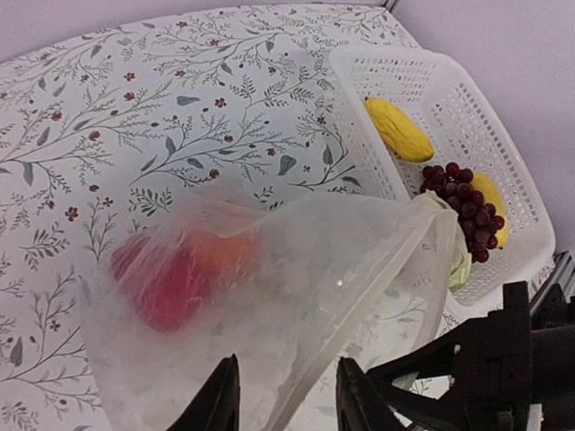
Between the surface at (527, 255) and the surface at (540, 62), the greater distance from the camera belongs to the surface at (540, 62).
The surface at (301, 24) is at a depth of 519 millimeters.
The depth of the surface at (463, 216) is 365 millimeters.
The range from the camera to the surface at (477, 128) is 431 millimeters.
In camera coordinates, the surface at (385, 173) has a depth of 303 millimeters.
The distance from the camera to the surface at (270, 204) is 367 millimeters.
